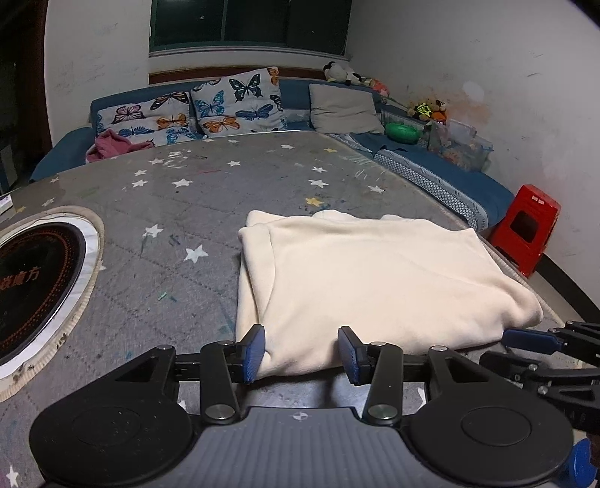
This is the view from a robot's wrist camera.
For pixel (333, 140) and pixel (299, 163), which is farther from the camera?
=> pixel (333, 140)
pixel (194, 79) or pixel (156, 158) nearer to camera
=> pixel (156, 158)
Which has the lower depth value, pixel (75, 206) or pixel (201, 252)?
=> pixel (201, 252)
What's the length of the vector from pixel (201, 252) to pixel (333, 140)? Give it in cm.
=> 46.2
